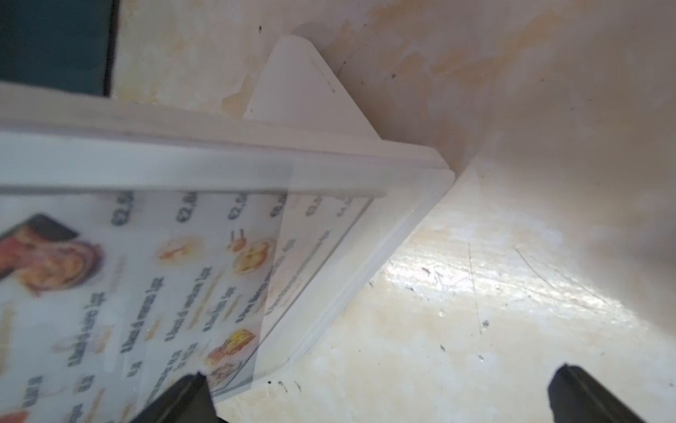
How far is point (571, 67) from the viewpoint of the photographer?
0.365 ft

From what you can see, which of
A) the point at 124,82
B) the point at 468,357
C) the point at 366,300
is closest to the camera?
the point at 468,357

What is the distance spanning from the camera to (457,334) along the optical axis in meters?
0.16

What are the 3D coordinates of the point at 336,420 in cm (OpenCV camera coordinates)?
(0.1, 11.4, 22.5)

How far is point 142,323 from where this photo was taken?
0.11 meters

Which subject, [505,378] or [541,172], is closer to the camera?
[541,172]

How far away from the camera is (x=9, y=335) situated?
91mm

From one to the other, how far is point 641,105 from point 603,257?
0.05 m

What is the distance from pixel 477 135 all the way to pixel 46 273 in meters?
0.13

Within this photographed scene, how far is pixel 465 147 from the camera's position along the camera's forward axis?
0.459ft

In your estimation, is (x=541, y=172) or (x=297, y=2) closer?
(x=541, y=172)

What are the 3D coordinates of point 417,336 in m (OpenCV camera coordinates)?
(0.039, 0.056, 0.175)

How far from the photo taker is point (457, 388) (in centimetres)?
16.8

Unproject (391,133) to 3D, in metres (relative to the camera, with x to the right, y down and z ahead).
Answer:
(0.025, -0.033, 0.159)

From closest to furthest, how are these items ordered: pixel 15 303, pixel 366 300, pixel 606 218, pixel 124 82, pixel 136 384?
1. pixel 15 303
2. pixel 606 218
3. pixel 136 384
4. pixel 366 300
5. pixel 124 82

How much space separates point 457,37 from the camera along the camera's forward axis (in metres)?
0.13

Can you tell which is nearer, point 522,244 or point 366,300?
point 522,244

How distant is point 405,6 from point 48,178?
12.9cm

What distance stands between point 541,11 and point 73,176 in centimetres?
13.6

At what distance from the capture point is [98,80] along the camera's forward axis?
28.3 cm

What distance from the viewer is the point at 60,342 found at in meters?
0.10

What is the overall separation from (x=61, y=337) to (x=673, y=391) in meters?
0.18

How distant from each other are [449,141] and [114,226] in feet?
0.37
